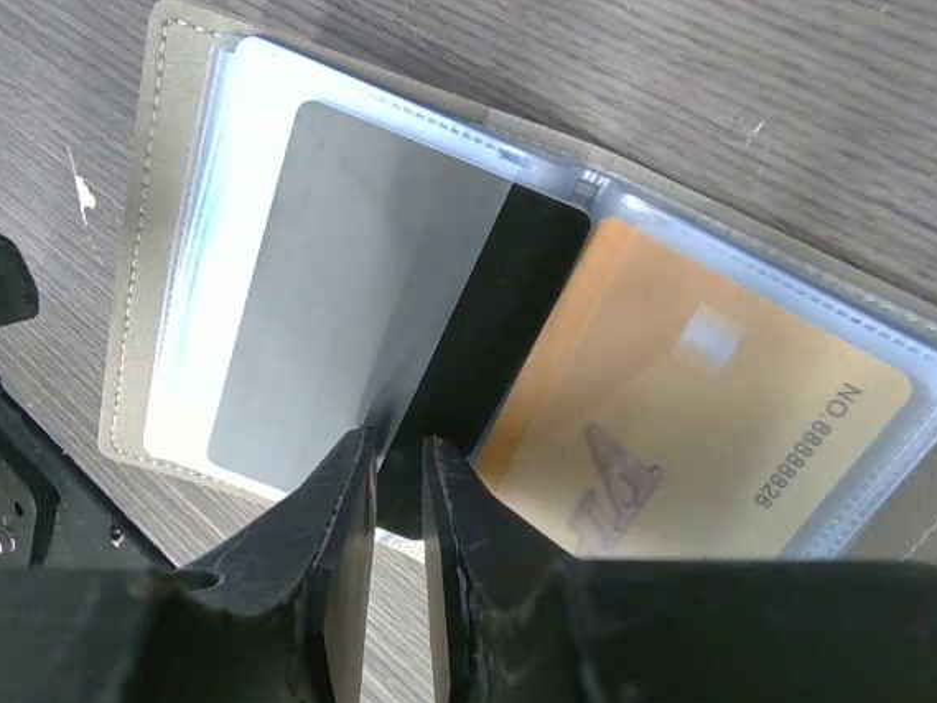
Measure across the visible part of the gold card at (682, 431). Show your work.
True span: about 5.3 cm
Edge pixels: (533, 352), (817, 504)
Span in the image = sqrt((817 - 533)^2 + (504 - 352)^2) = 322 px
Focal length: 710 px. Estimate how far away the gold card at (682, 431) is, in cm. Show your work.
Distance from the camera = focal length * true span / span in the image = 710 * 5.3 / 322 = 11.7 cm
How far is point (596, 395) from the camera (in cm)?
12.8
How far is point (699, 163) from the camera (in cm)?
12.0
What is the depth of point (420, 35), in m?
0.142
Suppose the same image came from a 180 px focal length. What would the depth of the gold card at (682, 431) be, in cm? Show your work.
Distance from the camera = focal length * true span / span in the image = 180 * 5.3 / 322 = 3.0 cm
